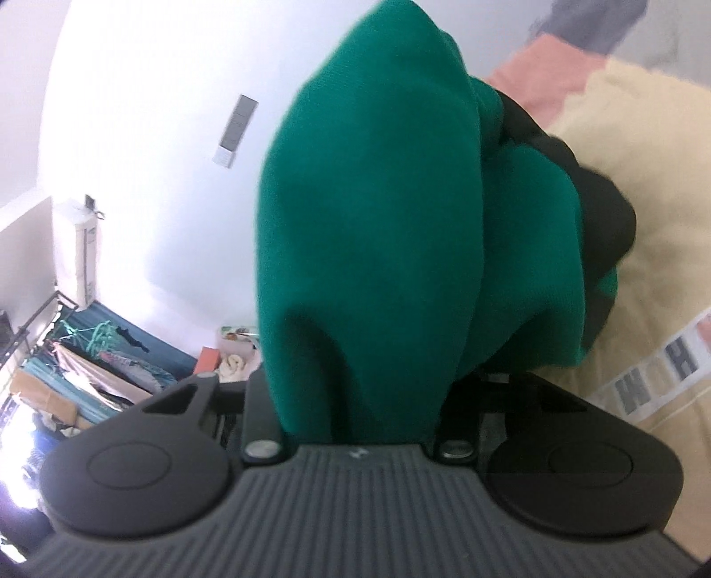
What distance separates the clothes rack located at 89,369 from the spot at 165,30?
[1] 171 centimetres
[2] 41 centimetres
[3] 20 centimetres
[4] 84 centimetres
1
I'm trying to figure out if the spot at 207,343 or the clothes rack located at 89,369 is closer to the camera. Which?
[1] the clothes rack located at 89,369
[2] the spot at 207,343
1
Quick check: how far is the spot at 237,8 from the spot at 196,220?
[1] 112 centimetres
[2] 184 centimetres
1
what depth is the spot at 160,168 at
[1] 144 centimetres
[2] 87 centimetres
1
